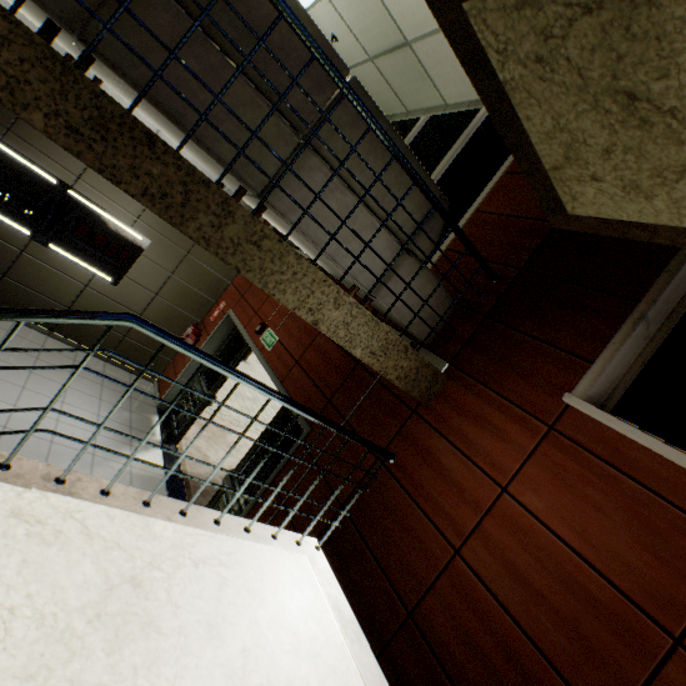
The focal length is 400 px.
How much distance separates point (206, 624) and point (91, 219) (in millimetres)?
6952

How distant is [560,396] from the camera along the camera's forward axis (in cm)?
258

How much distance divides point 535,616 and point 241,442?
286 inches

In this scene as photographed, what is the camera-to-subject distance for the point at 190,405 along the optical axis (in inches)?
288

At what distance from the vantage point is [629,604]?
1894mm

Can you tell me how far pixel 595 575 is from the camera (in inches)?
80.0

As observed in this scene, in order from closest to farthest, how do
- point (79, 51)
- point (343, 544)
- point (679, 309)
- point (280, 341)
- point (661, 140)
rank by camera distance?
1. point (661, 140)
2. point (79, 51)
3. point (679, 309)
4. point (343, 544)
5. point (280, 341)

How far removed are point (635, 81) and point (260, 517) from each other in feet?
14.2

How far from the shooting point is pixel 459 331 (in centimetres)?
345

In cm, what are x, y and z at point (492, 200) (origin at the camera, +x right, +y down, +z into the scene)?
(154, -146, 399)

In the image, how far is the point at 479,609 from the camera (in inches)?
91.7

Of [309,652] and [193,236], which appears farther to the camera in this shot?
[309,652]

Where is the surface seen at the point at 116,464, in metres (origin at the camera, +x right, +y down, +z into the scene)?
(-3.02, 1.62, 5.54)

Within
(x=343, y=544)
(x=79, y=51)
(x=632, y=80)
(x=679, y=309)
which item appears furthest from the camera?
(x=343, y=544)

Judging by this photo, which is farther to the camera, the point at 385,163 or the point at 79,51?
the point at 385,163

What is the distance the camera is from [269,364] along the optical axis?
18.1 ft

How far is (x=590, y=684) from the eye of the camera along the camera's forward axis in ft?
6.11

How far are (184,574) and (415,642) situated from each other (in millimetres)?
1453

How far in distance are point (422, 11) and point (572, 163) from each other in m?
3.43

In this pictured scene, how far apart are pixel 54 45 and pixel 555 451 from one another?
7.43 metres

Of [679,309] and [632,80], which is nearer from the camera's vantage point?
[632,80]

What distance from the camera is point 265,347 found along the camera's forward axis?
229 inches

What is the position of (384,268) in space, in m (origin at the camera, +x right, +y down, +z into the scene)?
(0.32, -0.58, 3.03)
